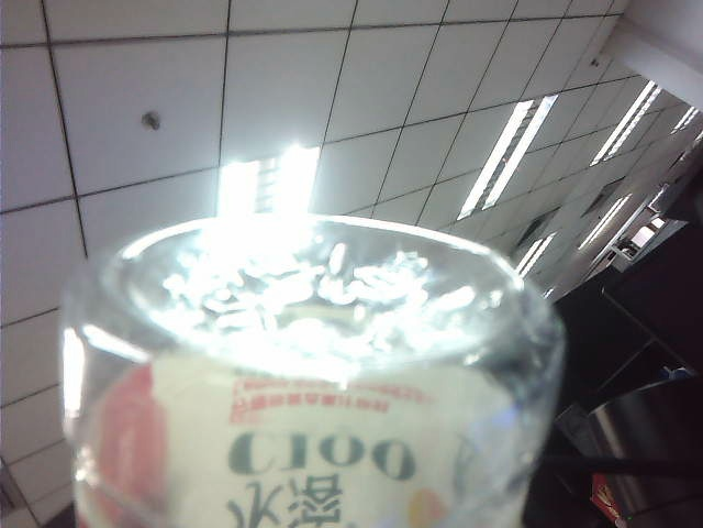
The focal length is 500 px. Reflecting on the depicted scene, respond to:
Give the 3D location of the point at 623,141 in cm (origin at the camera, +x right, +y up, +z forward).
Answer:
(220.5, 104.1, 421.4)

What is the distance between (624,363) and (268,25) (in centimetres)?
144.9

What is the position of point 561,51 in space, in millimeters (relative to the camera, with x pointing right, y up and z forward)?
(1114, 1187, 2782)

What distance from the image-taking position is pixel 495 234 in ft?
13.060

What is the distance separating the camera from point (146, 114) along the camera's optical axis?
1.569m

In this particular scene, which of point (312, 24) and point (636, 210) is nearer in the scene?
point (312, 24)

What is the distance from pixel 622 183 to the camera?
4986 mm

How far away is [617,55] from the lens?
3086 mm

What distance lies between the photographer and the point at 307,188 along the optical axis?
223.9cm

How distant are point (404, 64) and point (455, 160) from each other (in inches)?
34.86

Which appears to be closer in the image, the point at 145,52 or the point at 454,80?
the point at 145,52

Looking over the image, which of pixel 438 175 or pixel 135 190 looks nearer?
pixel 135 190

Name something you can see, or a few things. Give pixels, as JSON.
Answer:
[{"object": "plastic bottle", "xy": [320, 375]}]

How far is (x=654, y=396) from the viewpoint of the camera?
191mm

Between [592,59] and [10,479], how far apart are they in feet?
12.641

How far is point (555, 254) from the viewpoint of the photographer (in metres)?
5.179

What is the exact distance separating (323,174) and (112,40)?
104.5cm

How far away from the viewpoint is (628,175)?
4925mm
